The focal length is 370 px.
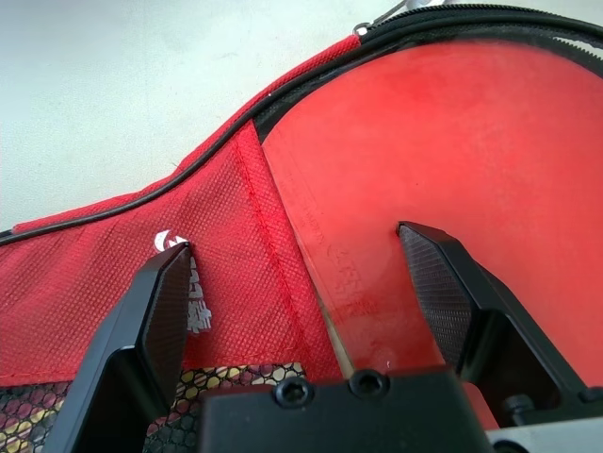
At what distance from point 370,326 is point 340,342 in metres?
0.011

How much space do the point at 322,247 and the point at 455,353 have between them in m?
0.054

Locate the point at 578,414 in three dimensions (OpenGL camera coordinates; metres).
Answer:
(0.047, -0.031, -0.061)

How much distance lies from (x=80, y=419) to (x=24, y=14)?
0.588ft

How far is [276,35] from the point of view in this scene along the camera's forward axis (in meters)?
0.160

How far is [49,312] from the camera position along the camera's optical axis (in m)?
0.116

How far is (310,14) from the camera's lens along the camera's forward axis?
0.162 m

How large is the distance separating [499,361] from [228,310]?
7.7cm

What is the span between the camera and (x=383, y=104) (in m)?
0.141

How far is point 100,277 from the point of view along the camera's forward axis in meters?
0.120

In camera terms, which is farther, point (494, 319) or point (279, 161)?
point (279, 161)

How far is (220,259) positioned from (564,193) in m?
0.121

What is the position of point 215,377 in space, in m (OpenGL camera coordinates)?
(-0.025, -0.046, -0.114)

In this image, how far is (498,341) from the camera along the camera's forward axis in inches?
3.22

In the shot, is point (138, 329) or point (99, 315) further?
point (99, 315)

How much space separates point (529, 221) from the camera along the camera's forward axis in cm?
12.8

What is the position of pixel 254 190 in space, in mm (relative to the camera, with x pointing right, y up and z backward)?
(-14, 13, -130)

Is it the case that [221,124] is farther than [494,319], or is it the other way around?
[221,124]

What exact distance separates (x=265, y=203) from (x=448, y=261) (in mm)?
63

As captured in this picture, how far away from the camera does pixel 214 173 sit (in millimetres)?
132

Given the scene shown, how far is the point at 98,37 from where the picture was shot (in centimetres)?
15.9
